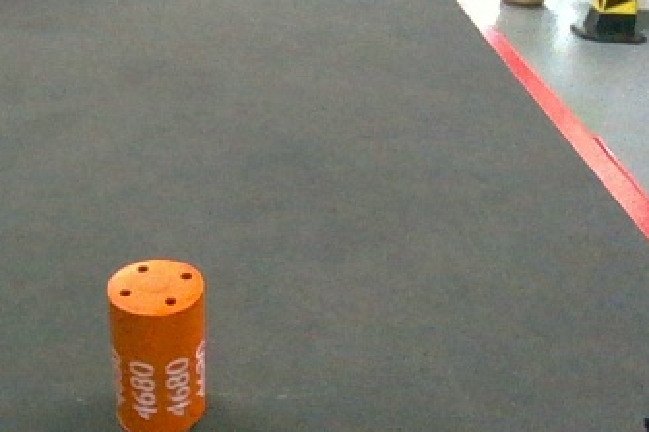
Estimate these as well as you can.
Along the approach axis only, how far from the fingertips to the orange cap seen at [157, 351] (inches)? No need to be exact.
8 inches.
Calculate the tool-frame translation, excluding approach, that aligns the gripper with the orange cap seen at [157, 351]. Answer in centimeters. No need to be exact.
Left by 5 centimeters / down by 16 centimeters.
